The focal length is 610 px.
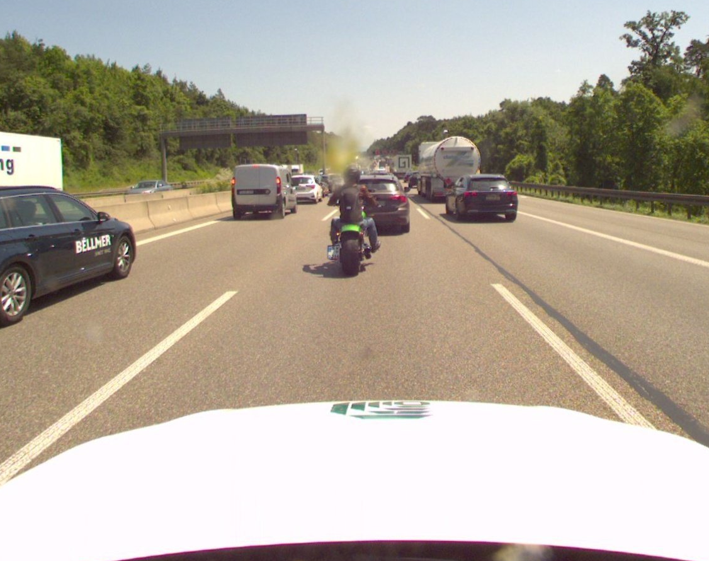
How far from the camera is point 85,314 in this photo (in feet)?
23.2

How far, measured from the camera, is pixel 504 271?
9382 millimetres

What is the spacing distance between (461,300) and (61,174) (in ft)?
105

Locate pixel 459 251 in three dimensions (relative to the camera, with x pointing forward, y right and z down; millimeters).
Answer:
(11654, 2005, -577)

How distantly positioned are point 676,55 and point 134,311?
60.7 m

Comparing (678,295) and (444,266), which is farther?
(444,266)

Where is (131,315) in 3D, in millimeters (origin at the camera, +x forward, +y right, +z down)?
(6821, -2386, 330)

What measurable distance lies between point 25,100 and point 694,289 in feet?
225

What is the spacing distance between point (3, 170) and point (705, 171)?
122 ft

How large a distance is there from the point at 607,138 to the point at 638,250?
40726 mm

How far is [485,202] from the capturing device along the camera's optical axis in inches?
714

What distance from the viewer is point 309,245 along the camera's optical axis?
1308 centimetres

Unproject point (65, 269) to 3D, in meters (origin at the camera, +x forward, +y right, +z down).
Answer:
(7.61, -3.49, -0.18)

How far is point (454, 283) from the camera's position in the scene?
8415 millimetres

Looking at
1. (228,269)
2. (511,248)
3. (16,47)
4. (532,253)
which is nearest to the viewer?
(228,269)

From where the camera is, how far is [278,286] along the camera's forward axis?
8469mm

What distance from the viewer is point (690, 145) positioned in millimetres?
33809

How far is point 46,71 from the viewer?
69.2m

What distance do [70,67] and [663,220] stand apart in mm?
74828

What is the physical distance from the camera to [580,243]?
12621mm

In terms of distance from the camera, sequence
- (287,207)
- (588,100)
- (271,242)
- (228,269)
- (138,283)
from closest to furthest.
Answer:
(138,283) < (228,269) < (271,242) < (287,207) < (588,100)

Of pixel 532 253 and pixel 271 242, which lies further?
pixel 271 242

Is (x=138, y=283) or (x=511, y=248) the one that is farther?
(x=511, y=248)
